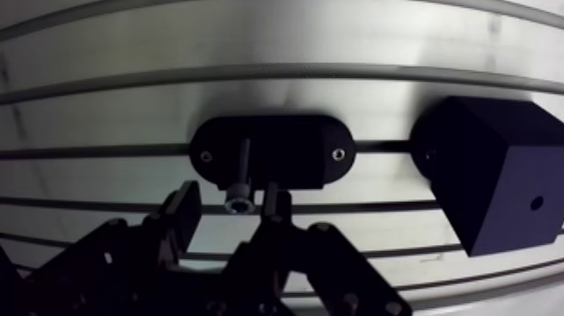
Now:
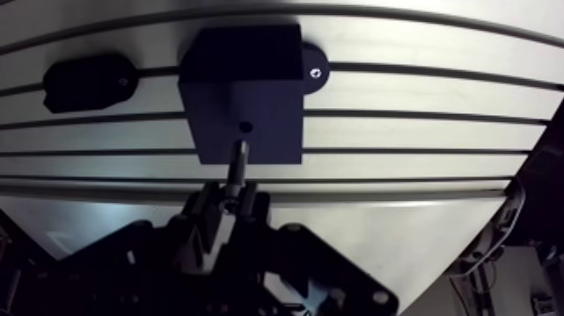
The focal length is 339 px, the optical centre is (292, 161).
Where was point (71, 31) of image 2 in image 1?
[257, 73]
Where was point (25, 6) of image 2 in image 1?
[192, 17]
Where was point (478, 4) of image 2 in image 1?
out of view
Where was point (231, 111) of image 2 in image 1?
[534, 184]
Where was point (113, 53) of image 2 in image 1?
[323, 114]
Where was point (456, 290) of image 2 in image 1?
out of view
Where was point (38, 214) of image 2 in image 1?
out of view
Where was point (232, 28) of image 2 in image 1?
[481, 99]
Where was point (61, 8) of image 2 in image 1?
[261, 32]
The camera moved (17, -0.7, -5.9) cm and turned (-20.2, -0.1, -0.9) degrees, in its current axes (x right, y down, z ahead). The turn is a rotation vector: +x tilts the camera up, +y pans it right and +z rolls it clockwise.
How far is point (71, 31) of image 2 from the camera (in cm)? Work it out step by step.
In image 1: (257, 73)
Lens distortion: too large to triangulate
Estimated depth ≈ 22.8 cm
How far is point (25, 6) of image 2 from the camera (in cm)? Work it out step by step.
In image 1: (192, 17)
Lens distortion: too large to triangulate
Estimated depth ≈ 19.4 cm
